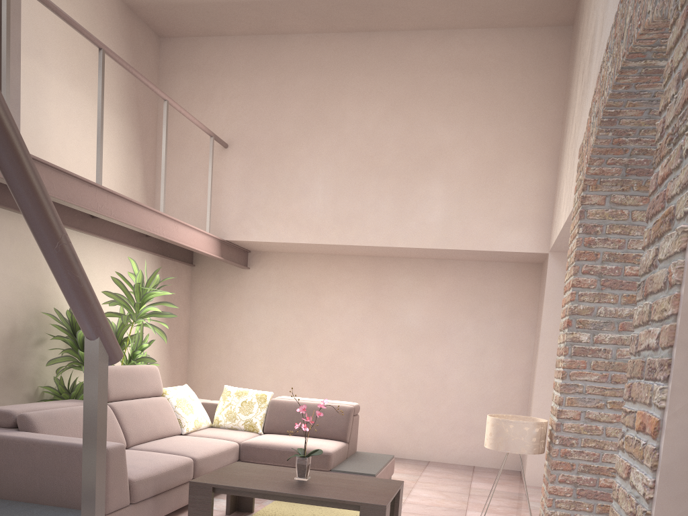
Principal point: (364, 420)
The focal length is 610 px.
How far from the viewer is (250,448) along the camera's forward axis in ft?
16.3

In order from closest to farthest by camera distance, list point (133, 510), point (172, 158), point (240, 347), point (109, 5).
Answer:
1. point (133, 510)
2. point (109, 5)
3. point (172, 158)
4. point (240, 347)

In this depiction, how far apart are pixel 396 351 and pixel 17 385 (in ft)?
12.3

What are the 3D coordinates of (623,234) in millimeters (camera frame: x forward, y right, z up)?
(3503, 1487, 1069)

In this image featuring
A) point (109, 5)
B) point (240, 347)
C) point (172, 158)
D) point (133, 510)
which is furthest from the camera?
point (240, 347)

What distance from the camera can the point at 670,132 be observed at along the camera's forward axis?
5.46 feet

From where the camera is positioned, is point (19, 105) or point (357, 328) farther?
point (357, 328)

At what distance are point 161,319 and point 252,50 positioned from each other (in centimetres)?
290

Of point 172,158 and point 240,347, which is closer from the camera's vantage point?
point 172,158

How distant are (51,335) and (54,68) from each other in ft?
7.16

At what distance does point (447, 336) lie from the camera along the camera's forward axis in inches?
265

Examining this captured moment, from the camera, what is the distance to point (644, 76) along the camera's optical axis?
2657mm

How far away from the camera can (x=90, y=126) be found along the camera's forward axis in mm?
5428

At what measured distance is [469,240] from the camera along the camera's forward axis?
5.92m

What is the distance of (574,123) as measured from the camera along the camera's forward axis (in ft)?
14.8

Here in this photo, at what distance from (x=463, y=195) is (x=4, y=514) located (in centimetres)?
475

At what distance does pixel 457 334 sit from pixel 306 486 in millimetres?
3550

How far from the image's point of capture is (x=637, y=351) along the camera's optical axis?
1791 mm

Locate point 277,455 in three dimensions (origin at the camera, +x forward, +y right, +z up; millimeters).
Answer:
(4934, -709, -279)

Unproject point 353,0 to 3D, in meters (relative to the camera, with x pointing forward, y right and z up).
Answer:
(5.39, -0.10, 3.72)

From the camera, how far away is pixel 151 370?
16.2ft

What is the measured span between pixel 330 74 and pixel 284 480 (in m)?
4.39

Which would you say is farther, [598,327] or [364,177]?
[364,177]
